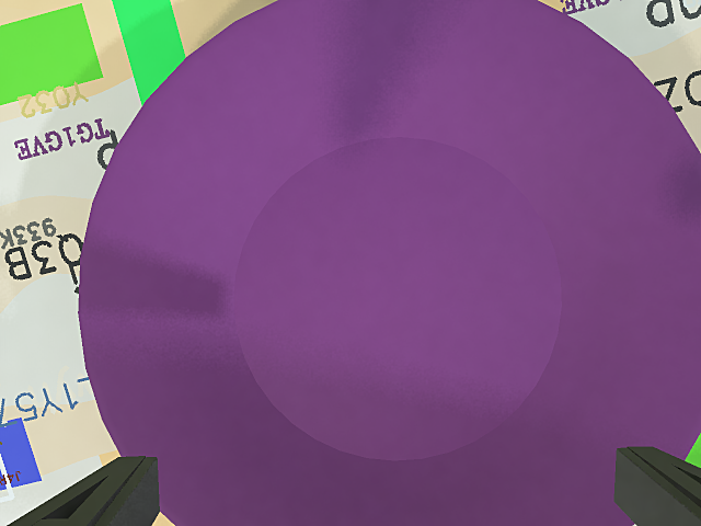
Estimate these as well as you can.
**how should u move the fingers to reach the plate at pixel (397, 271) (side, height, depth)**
right 1.0 cm, up 3.0 cm and forward 7.3 cm

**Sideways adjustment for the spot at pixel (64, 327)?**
left 10.0 cm

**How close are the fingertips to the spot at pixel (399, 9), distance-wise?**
~11.8 cm

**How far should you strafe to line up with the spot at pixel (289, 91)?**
left 2.3 cm

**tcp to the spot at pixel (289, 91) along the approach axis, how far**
~6.5 cm

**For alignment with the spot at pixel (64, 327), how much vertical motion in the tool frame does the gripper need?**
up 1.1 cm

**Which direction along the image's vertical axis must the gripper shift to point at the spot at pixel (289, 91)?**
up

